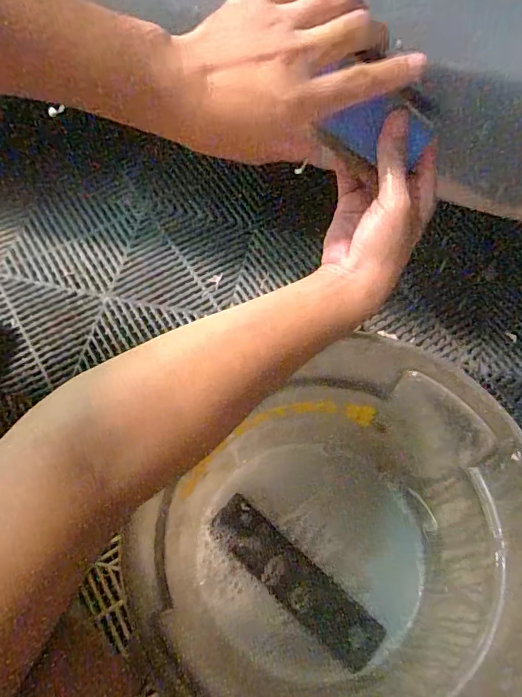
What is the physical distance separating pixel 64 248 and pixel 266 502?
0.564m

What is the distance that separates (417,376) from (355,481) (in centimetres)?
21.4

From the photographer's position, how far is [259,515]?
531mm

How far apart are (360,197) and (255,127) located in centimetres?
11.9

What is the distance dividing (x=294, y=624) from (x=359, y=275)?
0.365 meters

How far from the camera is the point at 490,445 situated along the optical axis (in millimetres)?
368

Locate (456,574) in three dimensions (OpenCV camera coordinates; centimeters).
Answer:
(18.9, 21.9, 41.7)

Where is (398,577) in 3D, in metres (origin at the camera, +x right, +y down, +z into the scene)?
(0.157, 0.262, 0.492)

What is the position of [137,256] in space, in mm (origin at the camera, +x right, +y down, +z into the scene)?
(-210, -150, 808)

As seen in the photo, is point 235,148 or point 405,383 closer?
point 235,148

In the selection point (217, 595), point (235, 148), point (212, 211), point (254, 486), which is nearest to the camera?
point (235, 148)

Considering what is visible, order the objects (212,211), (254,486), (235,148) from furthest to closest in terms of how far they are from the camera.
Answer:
(212,211)
(254,486)
(235,148)

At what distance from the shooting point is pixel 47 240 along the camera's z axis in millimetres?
824

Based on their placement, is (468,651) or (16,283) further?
(16,283)

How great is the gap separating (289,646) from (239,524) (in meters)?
0.140

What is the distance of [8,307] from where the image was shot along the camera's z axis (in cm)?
75.1

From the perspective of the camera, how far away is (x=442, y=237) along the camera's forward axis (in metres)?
0.753

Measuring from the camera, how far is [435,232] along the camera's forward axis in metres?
0.756

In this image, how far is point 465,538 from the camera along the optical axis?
411 mm

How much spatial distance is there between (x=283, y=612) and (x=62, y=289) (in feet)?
1.970

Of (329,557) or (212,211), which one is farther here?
(212,211)

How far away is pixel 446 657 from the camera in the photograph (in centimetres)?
35.1

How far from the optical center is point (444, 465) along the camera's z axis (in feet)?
1.421
